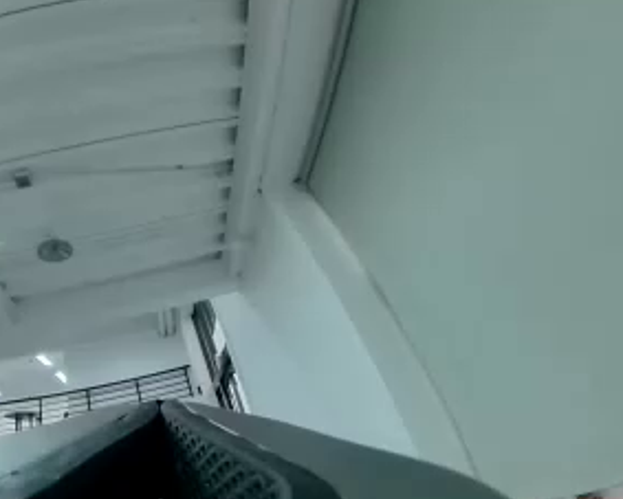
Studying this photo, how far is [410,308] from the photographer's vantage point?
149.7 centimetres

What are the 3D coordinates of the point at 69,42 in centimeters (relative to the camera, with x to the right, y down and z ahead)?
(-90.2, -89.0, 98.5)

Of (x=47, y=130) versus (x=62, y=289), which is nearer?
(x=47, y=130)

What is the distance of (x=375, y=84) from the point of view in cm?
134.1

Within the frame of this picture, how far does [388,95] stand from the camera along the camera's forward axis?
130.7 cm

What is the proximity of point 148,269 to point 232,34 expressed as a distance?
71.71 inches

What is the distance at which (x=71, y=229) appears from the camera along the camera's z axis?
1.696m

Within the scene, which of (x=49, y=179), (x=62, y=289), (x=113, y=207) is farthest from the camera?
(x=62, y=289)

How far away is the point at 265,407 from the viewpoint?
9.584 ft

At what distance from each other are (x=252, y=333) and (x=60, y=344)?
1.599 m

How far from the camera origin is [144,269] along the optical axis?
93.79 inches

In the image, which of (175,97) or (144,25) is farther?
(175,97)

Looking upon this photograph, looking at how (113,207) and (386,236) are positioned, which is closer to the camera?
(386,236)

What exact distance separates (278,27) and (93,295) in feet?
7.360

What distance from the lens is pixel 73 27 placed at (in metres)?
0.955

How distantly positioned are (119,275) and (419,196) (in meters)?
2.139

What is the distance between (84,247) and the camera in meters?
1.864

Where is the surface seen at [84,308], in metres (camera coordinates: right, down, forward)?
(-1.686, 0.484, 2.125)

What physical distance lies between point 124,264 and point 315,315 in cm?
147.4

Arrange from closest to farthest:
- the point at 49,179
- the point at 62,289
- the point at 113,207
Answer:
the point at 49,179 → the point at 113,207 → the point at 62,289

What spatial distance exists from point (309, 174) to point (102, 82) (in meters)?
1.196

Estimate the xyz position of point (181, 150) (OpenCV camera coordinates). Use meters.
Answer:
(-0.692, -0.568, 1.738)

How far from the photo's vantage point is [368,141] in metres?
1.477
